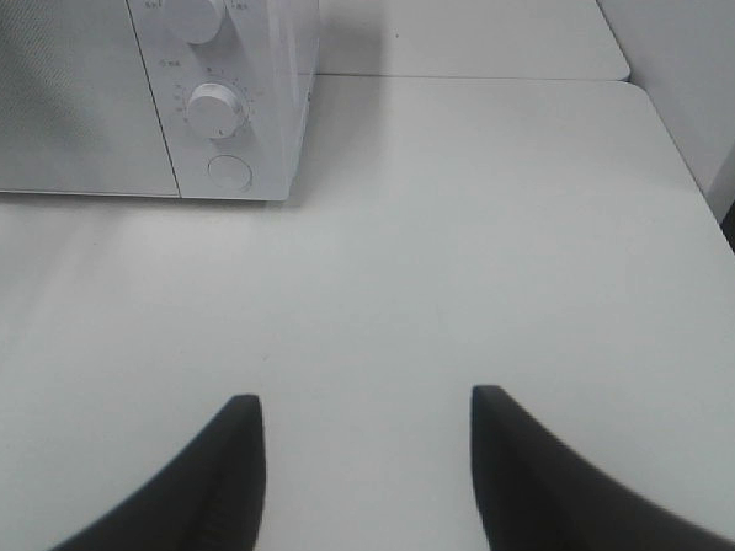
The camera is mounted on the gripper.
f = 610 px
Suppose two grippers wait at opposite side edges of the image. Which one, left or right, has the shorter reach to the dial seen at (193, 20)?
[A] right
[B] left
B
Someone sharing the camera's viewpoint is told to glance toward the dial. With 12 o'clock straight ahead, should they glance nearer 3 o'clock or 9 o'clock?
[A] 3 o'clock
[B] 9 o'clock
B
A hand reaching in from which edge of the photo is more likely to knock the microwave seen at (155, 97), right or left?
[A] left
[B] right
A
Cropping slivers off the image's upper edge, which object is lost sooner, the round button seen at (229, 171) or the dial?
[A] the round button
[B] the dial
B
